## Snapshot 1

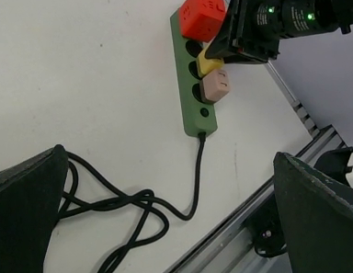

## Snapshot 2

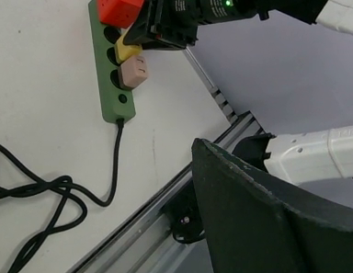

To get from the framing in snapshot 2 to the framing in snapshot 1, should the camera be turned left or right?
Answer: left
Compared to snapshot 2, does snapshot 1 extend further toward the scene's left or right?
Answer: left
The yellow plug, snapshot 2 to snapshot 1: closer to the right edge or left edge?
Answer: right edge
